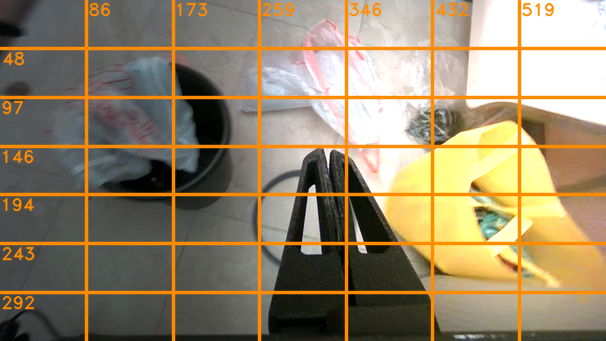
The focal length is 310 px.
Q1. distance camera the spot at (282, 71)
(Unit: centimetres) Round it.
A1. 74 centimetres

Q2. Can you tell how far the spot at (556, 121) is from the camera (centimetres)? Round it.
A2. 49 centimetres

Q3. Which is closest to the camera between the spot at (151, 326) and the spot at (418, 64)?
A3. The spot at (151, 326)

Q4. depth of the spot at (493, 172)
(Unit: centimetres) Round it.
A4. 55 centimetres

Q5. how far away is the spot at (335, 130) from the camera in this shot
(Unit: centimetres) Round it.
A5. 83 centimetres

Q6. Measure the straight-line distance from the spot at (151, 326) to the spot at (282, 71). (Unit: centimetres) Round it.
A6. 66 centimetres

